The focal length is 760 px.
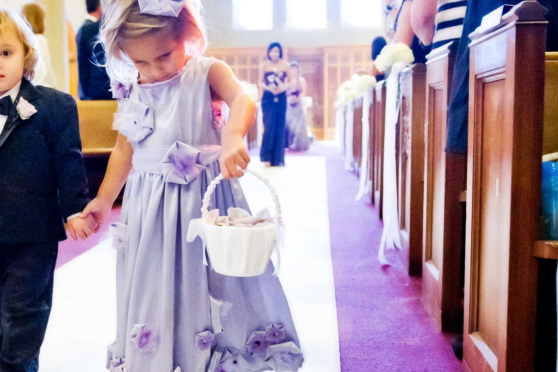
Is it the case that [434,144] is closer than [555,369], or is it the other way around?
[555,369]

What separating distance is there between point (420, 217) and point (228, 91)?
2.19 metres

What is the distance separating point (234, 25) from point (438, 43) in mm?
16727

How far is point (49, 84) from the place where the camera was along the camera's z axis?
7470 mm

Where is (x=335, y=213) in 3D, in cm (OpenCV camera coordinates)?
(49, 24, 669)

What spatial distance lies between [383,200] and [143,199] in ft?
12.2

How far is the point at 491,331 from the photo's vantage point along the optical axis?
7.57 feet

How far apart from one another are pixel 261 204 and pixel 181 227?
15.2 ft

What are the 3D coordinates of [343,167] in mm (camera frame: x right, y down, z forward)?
(972, -281, 11630)

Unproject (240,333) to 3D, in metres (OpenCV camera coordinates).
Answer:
(-0.12, 0.45, 2.29)

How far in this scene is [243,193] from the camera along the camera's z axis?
232cm

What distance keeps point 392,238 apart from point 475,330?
211 centimetres

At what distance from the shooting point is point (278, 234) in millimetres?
1873

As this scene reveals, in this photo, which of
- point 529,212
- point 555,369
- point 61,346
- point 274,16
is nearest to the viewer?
point 529,212

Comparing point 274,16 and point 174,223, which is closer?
point 174,223

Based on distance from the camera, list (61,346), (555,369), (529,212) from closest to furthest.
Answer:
(529,212), (555,369), (61,346)

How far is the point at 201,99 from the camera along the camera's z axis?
86.3 inches

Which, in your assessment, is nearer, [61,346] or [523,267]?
[523,267]

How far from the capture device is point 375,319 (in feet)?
11.2

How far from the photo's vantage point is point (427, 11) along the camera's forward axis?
12.3ft

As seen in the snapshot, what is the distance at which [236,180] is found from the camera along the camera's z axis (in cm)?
231

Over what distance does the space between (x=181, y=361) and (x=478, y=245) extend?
102 centimetres

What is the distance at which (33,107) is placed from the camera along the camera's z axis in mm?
2241
